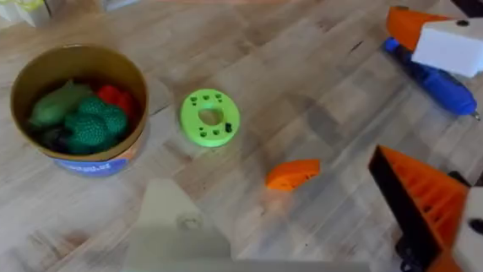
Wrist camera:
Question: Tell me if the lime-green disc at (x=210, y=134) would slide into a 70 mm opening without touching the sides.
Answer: No

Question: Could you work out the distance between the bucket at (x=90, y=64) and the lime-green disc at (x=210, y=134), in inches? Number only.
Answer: 7.3

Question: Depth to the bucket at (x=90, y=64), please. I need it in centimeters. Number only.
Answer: 40.0

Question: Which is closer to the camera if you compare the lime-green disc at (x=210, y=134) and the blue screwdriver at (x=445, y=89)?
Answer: lime-green disc

